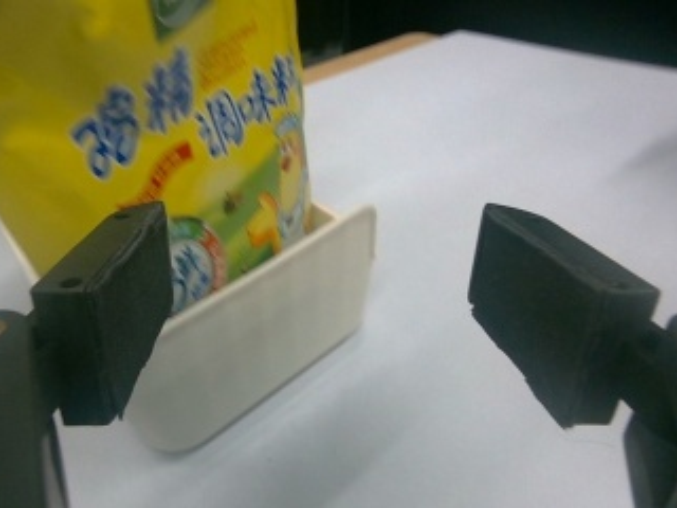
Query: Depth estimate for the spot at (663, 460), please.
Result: 6.8 cm from the camera.
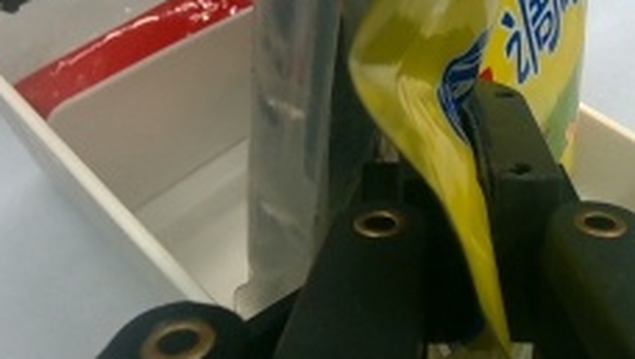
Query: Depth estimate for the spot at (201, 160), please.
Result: 25.9 cm from the camera.
